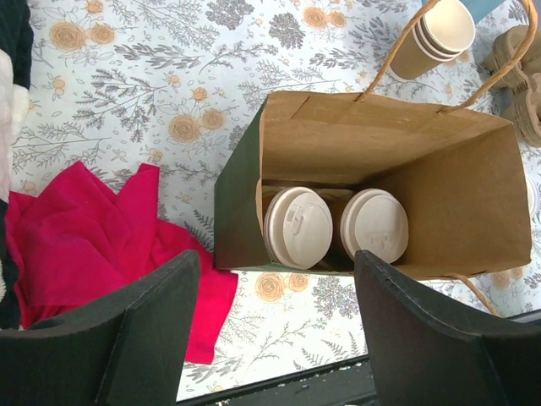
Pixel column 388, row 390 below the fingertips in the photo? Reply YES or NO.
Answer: YES
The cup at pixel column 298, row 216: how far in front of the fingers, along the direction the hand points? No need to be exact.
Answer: around 6 inches
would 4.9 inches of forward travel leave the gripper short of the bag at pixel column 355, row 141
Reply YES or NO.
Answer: YES
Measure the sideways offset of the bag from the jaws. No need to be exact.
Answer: right 3 inches
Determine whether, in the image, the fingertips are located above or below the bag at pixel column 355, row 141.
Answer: below
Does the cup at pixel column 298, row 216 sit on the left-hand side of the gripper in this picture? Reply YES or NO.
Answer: NO
